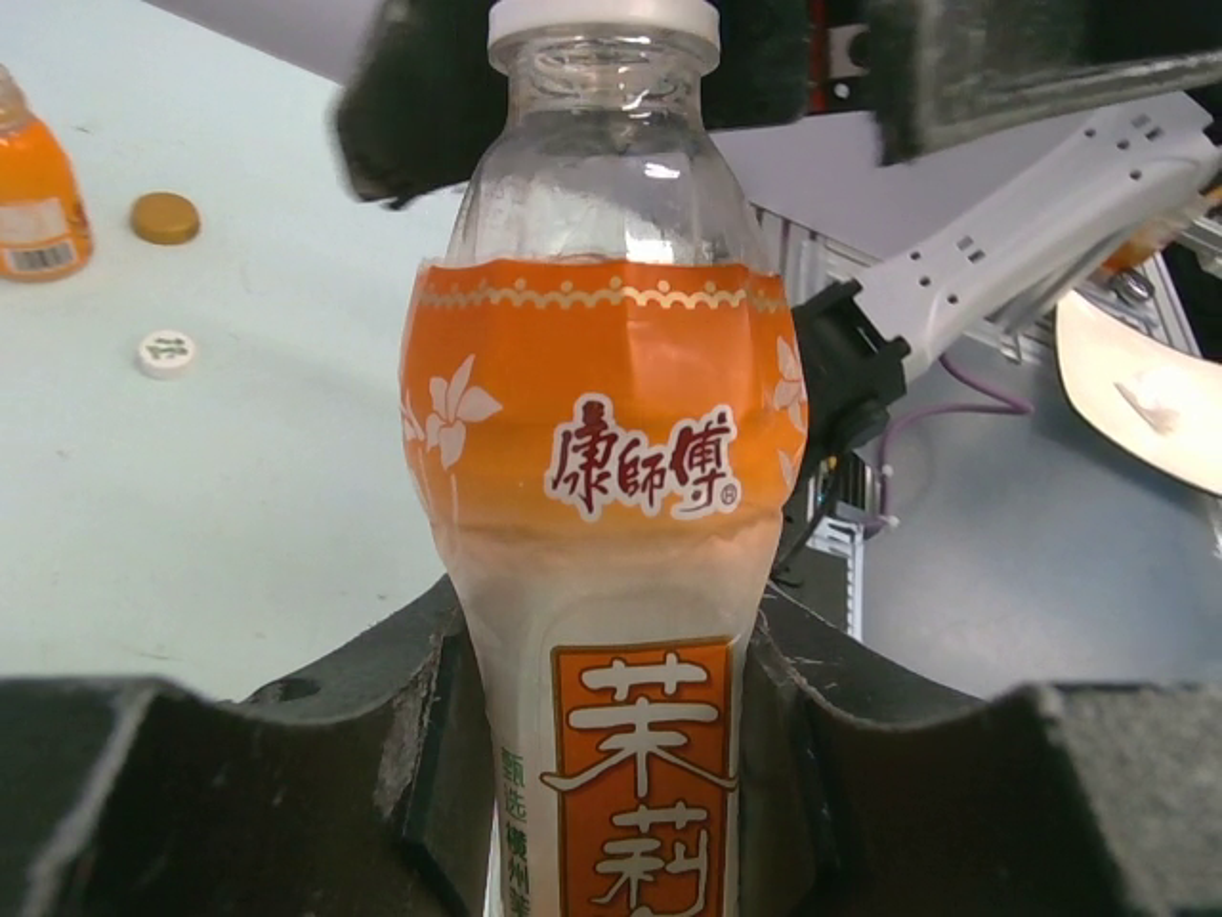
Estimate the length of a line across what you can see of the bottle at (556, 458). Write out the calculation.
Actual size ≈ 5.2 cm
Endpoints: (407, 458), (799, 458)
Size in pixels = 799 - 407 = 392 px
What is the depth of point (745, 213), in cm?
10.2
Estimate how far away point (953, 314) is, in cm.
42.0
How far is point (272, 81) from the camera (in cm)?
61.6
